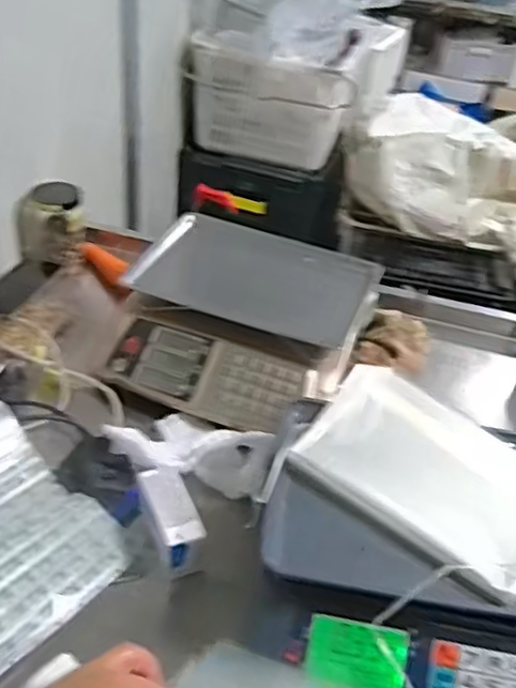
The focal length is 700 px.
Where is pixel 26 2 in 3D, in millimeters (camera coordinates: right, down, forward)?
(-342, -504, 1020)

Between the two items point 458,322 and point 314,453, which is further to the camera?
point 458,322

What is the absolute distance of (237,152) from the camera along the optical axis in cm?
182.7

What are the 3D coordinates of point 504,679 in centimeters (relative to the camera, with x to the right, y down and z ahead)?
(22.5, 30.7, 64.8)

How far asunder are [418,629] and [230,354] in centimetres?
44.3

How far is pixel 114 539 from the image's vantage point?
796 mm

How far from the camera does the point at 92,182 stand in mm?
1444

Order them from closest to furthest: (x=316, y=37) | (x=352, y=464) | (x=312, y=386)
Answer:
(x=352, y=464)
(x=312, y=386)
(x=316, y=37)

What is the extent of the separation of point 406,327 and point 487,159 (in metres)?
0.872

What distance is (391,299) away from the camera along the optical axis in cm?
118.9

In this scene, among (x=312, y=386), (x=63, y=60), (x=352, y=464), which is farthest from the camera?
(x=63, y=60)

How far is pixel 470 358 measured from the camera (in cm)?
119.7

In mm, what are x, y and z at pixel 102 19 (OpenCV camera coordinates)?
(-288, -601, 1283)

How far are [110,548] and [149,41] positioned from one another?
1.144m

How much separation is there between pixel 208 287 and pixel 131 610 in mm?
469

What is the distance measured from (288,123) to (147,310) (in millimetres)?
960

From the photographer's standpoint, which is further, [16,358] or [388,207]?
[388,207]

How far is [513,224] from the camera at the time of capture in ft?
6.018

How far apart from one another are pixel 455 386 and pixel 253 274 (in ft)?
1.216

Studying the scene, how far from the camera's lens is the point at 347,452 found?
0.750 m

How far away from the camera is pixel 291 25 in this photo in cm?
163.7

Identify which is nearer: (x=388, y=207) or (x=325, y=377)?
(x=325, y=377)

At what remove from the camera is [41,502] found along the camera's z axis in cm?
79.2
